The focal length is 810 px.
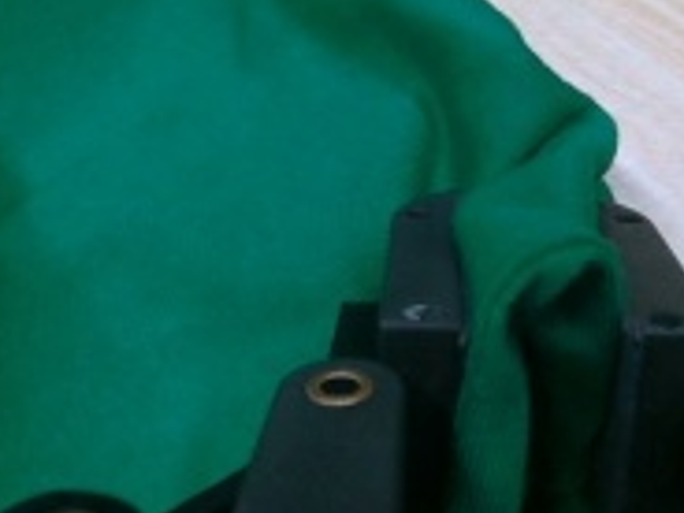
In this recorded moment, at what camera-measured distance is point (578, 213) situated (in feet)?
0.279

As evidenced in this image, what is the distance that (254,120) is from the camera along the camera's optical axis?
0.426 ft

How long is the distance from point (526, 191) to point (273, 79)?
5.8 cm

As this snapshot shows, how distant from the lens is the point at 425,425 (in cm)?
7.6

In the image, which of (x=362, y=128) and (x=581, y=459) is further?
(x=362, y=128)

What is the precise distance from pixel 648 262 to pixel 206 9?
3.94 inches

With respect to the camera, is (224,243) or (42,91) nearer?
(224,243)

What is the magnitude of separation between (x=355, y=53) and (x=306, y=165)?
0.025 meters

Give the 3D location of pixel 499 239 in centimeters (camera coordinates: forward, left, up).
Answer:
(8.2, -1.6, 0.2)

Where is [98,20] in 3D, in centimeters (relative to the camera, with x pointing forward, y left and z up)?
(15.4, 4.5, 4.4)

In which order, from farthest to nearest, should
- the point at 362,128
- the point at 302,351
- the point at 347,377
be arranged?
the point at 362,128, the point at 302,351, the point at 347,377

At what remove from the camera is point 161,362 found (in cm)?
10.3

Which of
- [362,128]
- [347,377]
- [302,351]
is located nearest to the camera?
[347,377]

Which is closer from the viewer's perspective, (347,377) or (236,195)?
(347,377)

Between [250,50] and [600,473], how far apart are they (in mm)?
94

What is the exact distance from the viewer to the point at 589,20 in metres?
0.141

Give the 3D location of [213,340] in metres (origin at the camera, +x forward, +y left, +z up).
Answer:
(0.104, 0.016, -0.010)

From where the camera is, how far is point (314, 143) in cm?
12.4

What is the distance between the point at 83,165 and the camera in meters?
0.130

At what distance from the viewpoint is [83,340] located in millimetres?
107

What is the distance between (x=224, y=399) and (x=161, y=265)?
0.077ft

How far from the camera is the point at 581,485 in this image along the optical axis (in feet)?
0.266
